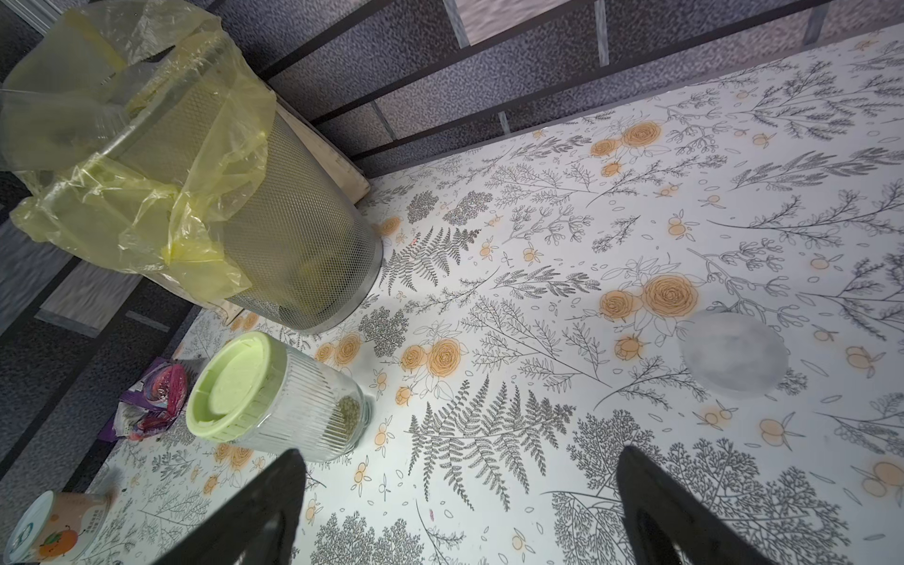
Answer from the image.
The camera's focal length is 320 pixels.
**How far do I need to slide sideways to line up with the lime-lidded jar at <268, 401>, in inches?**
left 5.6 inches

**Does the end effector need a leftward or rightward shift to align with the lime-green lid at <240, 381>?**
left

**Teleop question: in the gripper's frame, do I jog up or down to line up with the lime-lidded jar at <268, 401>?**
down

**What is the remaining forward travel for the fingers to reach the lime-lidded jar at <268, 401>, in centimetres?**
11.2 centimetres

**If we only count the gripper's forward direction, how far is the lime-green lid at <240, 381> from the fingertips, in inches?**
5.1 inches

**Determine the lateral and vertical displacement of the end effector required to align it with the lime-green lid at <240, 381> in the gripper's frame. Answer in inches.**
left 6.8 inches; down 3.5 inches

